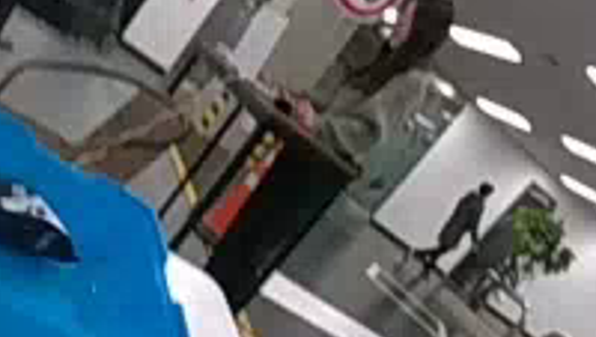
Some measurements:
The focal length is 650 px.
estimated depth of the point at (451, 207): 6.52 m.
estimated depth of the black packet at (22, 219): 0.56 m.
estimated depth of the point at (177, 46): 6.48 m.
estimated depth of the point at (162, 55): 6.48 m.
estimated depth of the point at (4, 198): 0.57 m.
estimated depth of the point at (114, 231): 0.71 m.
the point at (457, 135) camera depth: 6.41 m.
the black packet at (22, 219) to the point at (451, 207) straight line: 6.21 m.
